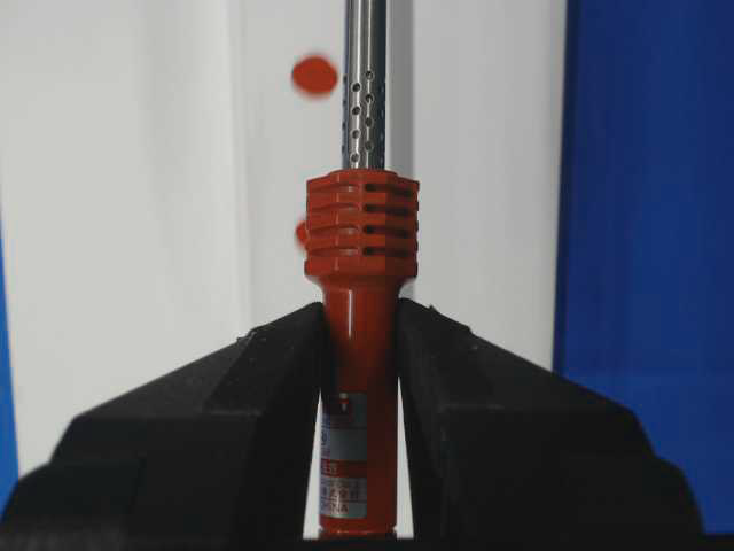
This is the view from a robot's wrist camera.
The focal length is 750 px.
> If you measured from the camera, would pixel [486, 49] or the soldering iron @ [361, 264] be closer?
The soldering iron @ [361, 264]
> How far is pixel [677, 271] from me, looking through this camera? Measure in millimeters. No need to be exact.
329 mm
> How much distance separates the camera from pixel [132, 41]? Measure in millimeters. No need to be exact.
285 mm
